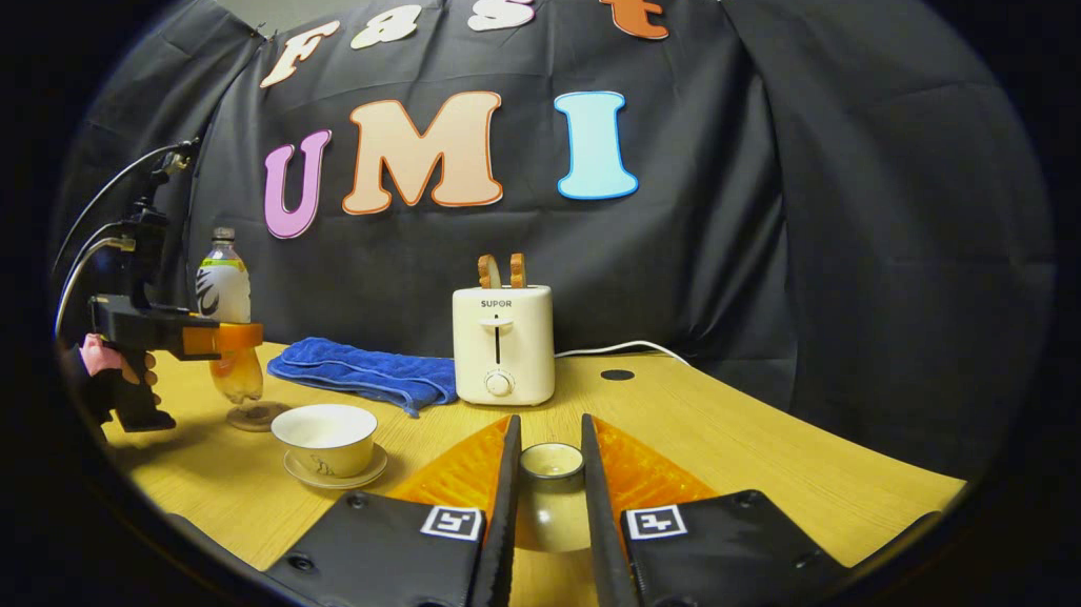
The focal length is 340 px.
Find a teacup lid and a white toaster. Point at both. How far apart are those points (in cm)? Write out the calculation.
Teacup lid: at (554, 463), depth: about 11.0 cm
White toaster: at (501, 343), depth: about 42.0 cm
Difference across the image: about 7.0 cm
Depth difference = 42.0 - 11.0 = 31.0 cm
Distance = sqrt(difference across the image^2 + depth difference^2) = sqrt(7.0^2 + 31.0^2) = 31.8 cm
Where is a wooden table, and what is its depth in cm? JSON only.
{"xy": [722, 453], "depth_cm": 25.4}
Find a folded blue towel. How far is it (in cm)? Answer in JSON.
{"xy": [358, 371], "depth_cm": 44.9}
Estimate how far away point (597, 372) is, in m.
0.593
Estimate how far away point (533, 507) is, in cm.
8.6
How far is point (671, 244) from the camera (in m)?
0.710
